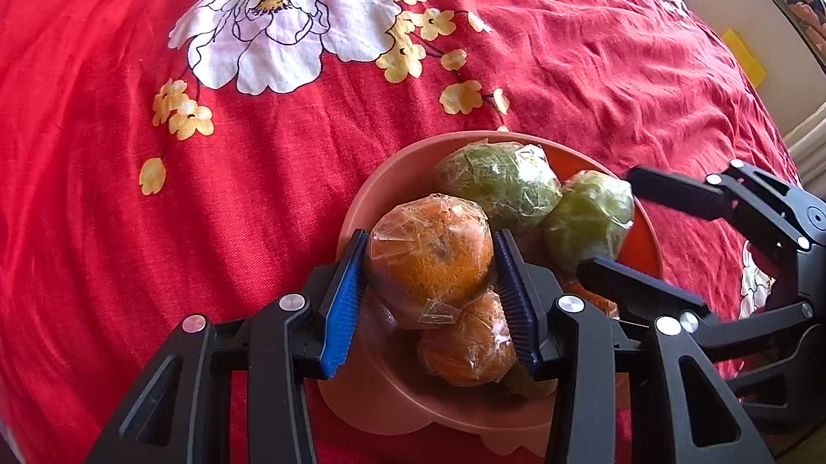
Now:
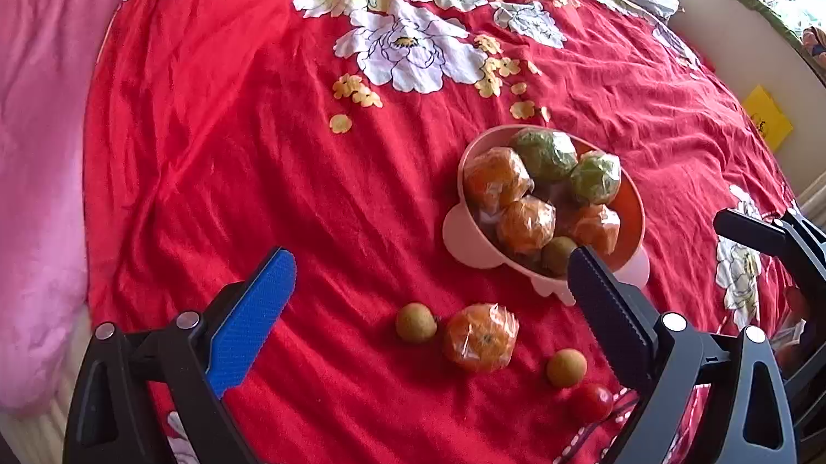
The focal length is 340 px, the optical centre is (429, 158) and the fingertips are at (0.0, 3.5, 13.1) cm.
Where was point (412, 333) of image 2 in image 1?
out of view
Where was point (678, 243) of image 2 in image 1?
[700, 289]
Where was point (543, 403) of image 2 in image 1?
out of view
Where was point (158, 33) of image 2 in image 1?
out of view
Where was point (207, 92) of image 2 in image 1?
[15, 151]
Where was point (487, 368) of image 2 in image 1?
out of view
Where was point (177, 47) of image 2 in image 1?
out of view
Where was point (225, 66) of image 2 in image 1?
[34, 104]
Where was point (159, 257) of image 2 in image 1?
out of view
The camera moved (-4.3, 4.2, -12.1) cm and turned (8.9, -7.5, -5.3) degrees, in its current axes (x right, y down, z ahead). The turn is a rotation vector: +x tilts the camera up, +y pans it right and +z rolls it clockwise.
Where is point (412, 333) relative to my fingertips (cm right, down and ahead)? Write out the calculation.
In image 1: out of view, so can't triangulate
Depth by eye ≈ 16.8 cm
Right of the camera ≈ -0.9 cm
Down from the camera ≈ 9.6 cm
From the fingertips = (right, down, depth) - fingertips = (-0.9, 9.6, 16.8) - (0.0, 3.5, 13.1) = (-0.9, 6.1, 3.7) cm
Is that point where the fingertips would close? no
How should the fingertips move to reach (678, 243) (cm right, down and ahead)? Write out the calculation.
In image 1: (700, 289)
Lens distortion: too large to triangulate
Depth by eye ≈ 23.0 cm
Right of the camera ≈ 21.7 cm
Down from the camera ≈ 7.4 cm
From the fingertips = (right, down, depth) - fingertips = (21.7, 7.4, 23.0) - (0.0, 3.5, 13.1) = (21.7, 3.9, 9.9) cm
Is that point where the fingertips would close? no
